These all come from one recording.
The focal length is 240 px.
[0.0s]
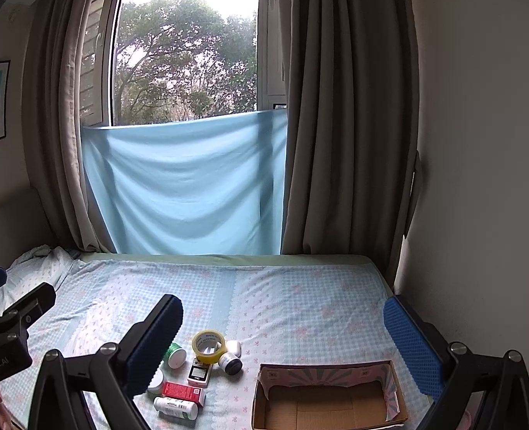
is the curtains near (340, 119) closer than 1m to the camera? yes
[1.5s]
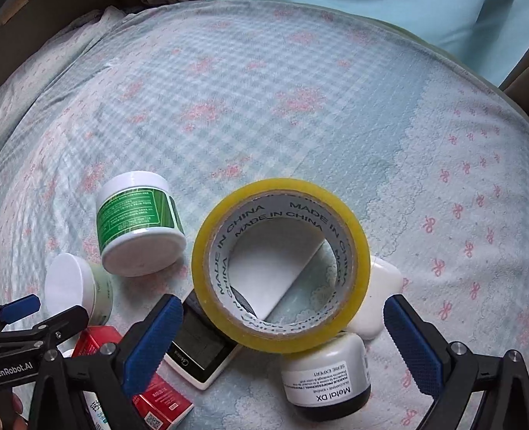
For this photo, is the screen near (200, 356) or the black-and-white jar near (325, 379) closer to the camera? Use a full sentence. The screen near (200, 356) and the black-and-white jar near (325, 379) differ in depth, and the closer of them is the black-and-white jar.
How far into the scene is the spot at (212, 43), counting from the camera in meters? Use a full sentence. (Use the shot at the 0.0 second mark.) Seen from the camera, the spot at (212, 43) lies at a depth of 0.95m.
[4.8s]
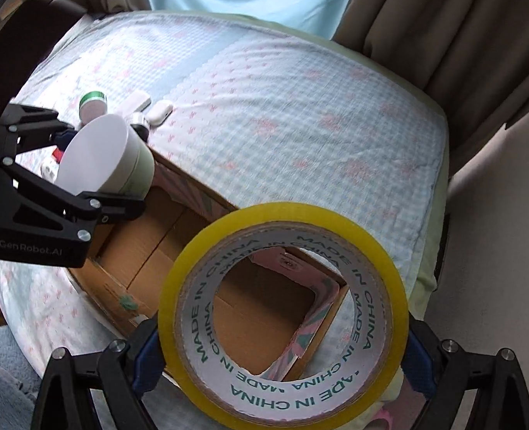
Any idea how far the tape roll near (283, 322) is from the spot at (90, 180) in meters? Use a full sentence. The straight-line distance between the tape roll near (283, 322) and the spot at (90, 180) is 0.26m.
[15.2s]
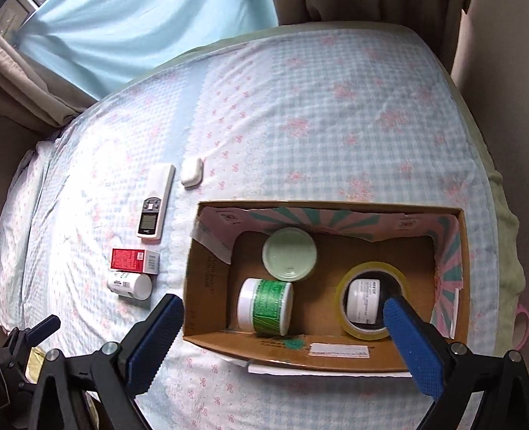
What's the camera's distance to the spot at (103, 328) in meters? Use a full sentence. The photo places the spot at (103, 328) at a depth of 0.40m.
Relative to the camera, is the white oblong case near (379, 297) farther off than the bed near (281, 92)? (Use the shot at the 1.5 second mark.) no
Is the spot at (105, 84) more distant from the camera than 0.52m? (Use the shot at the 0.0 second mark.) yes
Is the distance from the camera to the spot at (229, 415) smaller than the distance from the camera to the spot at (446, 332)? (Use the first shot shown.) yes
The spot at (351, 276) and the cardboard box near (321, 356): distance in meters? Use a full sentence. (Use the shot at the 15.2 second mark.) The 3D distance between the spot at (351, 276) and the cardboard box near (321, 356) comes to 0.10m.
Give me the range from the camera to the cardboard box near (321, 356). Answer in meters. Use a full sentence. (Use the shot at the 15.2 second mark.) The distance from the camera to the cardboard box near (321, 356) is 0.21m.
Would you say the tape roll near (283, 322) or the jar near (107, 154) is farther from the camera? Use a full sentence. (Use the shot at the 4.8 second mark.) Of the tape roll near (283, 322) and the jar near (107, 154), the one sitting further away is the tape roll.
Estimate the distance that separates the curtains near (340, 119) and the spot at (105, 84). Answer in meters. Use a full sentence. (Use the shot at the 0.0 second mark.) The actual distance between the curtains near (340, 119) and the spot at (105, 84) is close to 1.27m.
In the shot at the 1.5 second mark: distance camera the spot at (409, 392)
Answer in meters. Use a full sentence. The camera sees the spot at (409, 392) at a depth of 0.12m.
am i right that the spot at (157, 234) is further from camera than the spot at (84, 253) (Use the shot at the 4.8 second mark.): yes
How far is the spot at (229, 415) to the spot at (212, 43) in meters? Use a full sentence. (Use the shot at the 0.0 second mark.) The actual distance between the spot at (229, 415) and the spot at (212, 43) is close to 1.45m.
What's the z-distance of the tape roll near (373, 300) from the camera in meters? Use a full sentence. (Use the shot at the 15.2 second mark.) From where the picture was taken, the tape roll near (373, 300) is about 0.24m away.
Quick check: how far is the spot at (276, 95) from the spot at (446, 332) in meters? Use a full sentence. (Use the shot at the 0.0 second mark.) Measured in 3D, the distance from the spot at (276, 95) to the spot at (446, 332) is 1.22m.
